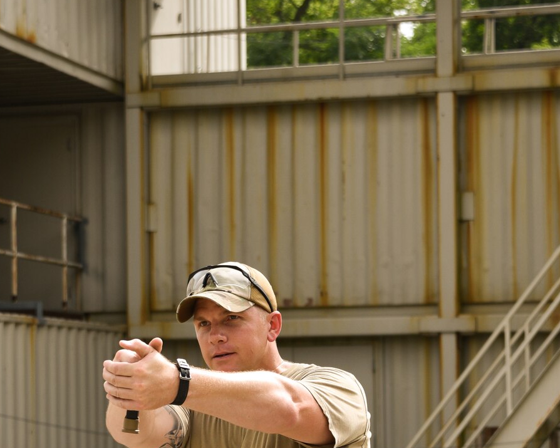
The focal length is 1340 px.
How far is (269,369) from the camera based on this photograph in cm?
370

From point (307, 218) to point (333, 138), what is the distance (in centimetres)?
92

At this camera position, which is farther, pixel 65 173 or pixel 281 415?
pixel 65 173

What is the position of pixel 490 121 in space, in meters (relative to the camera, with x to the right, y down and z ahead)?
(2.23, -1.08, 14.38)

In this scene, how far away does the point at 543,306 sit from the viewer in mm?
12762

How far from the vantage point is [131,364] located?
9.61ft

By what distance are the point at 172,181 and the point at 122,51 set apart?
1591mm

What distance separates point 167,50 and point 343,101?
9.49 feet

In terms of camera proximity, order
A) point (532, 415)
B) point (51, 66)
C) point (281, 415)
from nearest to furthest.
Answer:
point (281, 415)
point (532, 415)
point (51, 66)

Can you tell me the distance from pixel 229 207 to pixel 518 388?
3.78 m

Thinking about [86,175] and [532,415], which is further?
[86,175]

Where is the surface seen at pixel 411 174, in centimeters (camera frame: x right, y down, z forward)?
(141, -53, 1453)

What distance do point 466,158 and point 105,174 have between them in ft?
13.8

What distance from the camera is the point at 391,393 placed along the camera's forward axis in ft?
47.2

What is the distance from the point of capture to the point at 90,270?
15.6 m

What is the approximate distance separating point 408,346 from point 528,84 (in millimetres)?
3019

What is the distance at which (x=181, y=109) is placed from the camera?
602 inches

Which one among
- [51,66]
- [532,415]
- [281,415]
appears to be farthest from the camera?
[51,66]

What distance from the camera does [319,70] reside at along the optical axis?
592 inches

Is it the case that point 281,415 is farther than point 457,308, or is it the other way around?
point 457,308

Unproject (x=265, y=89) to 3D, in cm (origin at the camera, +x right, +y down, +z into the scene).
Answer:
(-15, -147, 1486)

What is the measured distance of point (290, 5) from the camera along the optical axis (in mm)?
32791

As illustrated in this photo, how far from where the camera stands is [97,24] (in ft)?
49.0
